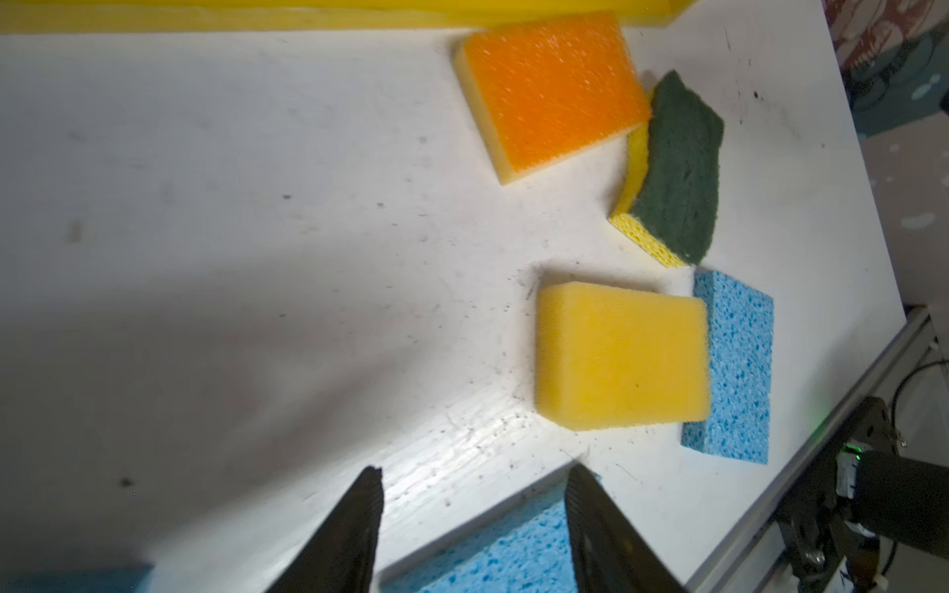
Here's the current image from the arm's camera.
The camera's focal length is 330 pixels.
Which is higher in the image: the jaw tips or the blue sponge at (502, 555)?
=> In the image, the jaw tips appear higher than the blue sponge at (502, 555).
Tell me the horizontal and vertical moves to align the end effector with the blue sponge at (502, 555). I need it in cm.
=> 1.4 centimeters right and 8.6 centimeters down, roughly.
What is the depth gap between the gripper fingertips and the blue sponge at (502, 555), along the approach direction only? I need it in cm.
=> 2.4 centimeters ahead.
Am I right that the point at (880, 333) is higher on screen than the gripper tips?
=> Yes.
